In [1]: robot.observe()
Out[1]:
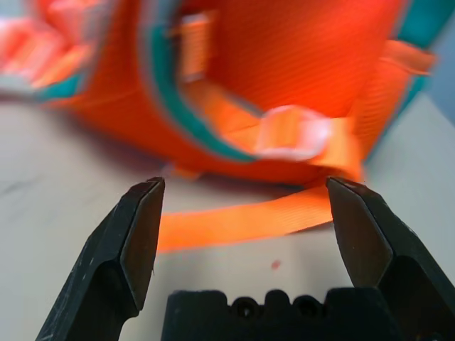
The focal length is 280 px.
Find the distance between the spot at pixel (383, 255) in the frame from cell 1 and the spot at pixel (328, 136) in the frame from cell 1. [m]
Best guess: 0.118 m.

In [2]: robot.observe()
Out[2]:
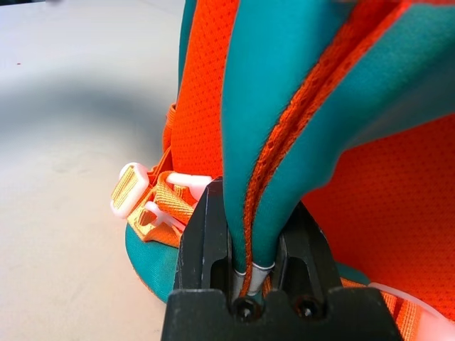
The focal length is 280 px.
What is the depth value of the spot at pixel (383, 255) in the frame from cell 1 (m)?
Roughly 0.080 m from the viewpoint.

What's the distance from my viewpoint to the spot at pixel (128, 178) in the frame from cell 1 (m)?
I'd estimate 0.195 m.

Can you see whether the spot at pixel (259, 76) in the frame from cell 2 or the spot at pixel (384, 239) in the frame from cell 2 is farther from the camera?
The spot at pixel (384, 239) in the frame from cell 2 is the more distant one.

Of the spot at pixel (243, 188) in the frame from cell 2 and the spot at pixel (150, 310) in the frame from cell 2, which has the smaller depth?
The spot at pixel (243, 188) in the frame from cell 2 is closer.

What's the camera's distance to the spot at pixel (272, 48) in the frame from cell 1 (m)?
Approximately 0.169 m.

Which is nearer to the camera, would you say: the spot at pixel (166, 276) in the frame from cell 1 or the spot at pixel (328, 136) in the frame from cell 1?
The spot at pixel (166, 276) in the frame from cell 1 is the nearer one.

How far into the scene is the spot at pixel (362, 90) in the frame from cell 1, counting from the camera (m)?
0.202 m, roughly.

